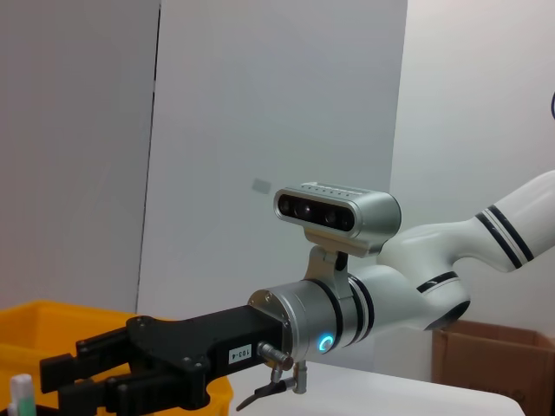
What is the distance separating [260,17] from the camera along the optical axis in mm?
850

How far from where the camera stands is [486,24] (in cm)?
221.5

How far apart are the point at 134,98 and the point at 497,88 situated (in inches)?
72.38

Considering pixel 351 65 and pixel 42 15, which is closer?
pixel 42 15

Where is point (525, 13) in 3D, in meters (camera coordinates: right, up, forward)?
(1.039, 0.811, 2.187)

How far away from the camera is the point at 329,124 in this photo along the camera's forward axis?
0.833m

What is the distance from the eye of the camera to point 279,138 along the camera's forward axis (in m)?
0.849

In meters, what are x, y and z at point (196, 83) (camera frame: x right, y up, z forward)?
(-0.124, 0.210, 0.873)

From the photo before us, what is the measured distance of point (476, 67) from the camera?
2.227 meters

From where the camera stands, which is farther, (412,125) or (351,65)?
(412,125)

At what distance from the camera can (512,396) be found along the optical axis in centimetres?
223.9

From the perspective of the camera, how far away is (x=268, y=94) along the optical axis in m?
0.851

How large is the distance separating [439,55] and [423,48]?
72mm

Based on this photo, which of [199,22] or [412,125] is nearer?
[199,22]

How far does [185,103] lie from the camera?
878 millimetres

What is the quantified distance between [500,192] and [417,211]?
1.133 feet

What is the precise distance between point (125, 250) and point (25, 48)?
356 mm
